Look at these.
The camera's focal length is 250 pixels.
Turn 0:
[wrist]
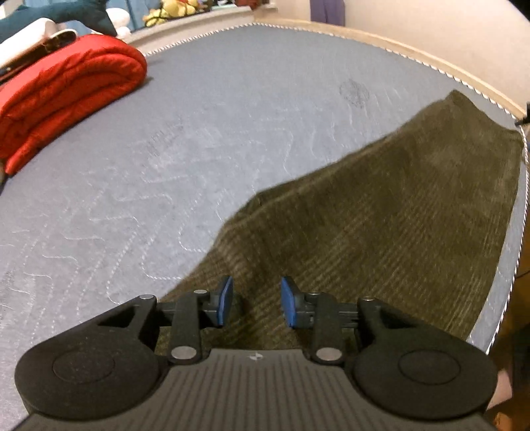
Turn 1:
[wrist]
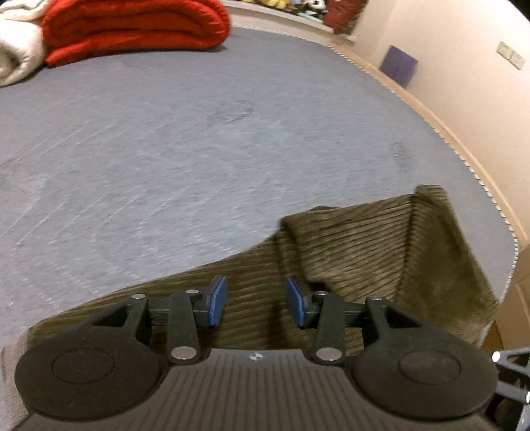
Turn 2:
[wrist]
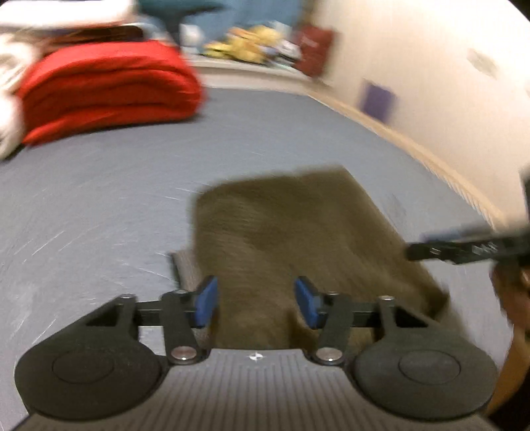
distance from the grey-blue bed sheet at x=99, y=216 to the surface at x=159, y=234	125 mm
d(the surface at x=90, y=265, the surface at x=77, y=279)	30 mm
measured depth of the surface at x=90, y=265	292 mm
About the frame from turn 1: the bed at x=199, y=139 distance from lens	357 mm
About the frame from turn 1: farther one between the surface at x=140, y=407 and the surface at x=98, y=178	the surface at x=98, y=178
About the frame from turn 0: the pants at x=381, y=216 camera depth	226 mm
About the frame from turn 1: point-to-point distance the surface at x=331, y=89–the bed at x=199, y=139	545 mm
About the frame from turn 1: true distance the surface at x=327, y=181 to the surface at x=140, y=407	376 mm
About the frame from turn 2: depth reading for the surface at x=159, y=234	365 mm
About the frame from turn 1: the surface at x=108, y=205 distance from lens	251 mm
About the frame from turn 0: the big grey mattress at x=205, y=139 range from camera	399 mm
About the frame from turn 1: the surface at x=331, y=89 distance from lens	679 mm
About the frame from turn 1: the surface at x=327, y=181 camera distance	374 mm
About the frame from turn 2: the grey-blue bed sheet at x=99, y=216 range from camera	367 mm
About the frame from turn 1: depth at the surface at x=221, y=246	261 mm
